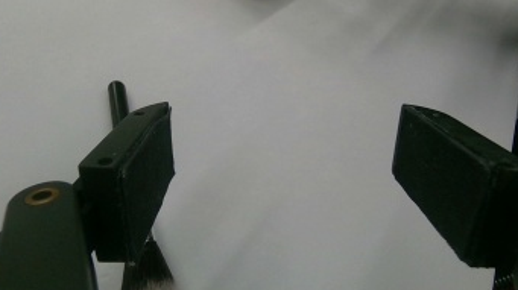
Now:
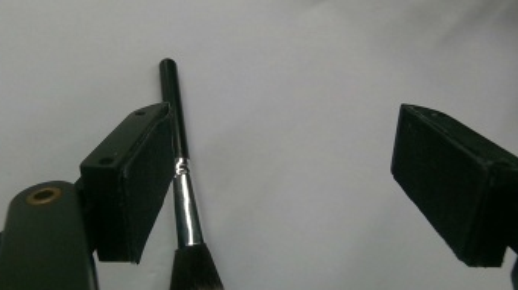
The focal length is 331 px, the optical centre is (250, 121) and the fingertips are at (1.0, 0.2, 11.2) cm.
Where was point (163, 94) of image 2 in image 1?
[112, 113]
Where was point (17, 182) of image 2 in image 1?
out of view
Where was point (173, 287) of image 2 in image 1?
[124, 285]
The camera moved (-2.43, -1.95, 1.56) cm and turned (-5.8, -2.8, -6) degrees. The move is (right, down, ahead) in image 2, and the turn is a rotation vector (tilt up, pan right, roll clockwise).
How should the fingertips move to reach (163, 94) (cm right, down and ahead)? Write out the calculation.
Match in image 1: (112, 113)
Lens distortion: small
Corrected for the turn = (112, 113) rotated by (5.8, 2.8, 6) degrees = (133, 66)
Parallax in x = 133 - 163 = -30 px
Pixels from centre = 133 - 250 = -117 px
Depth = (focal length * move right - pixels from centre * move ahead) / parallax = (331 * (-2.43) - (-117) * 1.56) / (-30) = (-804.33 - (-182.52)) / (-30) = -621.81 / (-30) = 20.7 cm
Right of the camera = (x - centre x) * depth / focal length = (163 - 250) * 20.7 / 331 = -5.4 cm
Down from the camera = (y - centre y) * depth / focal length = (94 - 121) * 20.7 / 331 = -1.7 cm
Offset = (right, down, depth) - fingertips = (-5.4, -1.7, 20.7) - (1.0, 0.2, 11.2) = (-6.4, -1.9, 9.5) cm
Between the fingers? no
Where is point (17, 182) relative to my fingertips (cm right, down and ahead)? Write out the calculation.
Match in image 1: out of view, so can't triangulate
Estimated depth ≈ 16.7 cm
Right of the camera = (x - centre x) * depth / focal length = (17 - 250) * 16.7 / 331 = -11.8 cm
Down from the camera = (y - centre y) * depth / focal length = (182 - 121) * 16.7 / 331 = 3.1 cm
Offset = (right, down, depth) - fingertips = (-11.8, 3.1, 16.7) - (1.0, 0.2, 11.2) = (-12.8, 2.9, 5.5) cm
Between the fingers? no
